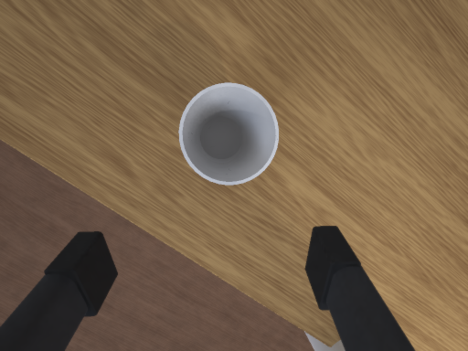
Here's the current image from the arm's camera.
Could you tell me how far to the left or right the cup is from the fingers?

right by 0.7 cm

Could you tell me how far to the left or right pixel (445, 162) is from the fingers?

right by 35.1 cm

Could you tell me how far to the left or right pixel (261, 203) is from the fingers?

right by 5.3 cm

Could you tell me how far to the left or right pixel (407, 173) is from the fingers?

right by 28.5 cm

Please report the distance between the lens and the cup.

~29.7 cm

